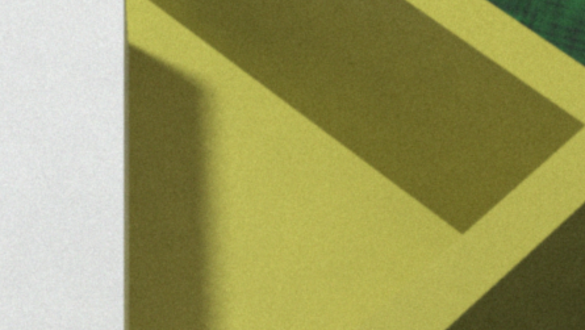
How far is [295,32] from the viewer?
1.762ft

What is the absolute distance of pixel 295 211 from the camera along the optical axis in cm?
54.0

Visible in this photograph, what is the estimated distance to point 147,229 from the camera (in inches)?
21.08

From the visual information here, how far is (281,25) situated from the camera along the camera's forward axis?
540 mm

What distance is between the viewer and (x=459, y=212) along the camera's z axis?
0.53 metres

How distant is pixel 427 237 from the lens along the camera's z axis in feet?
1.76
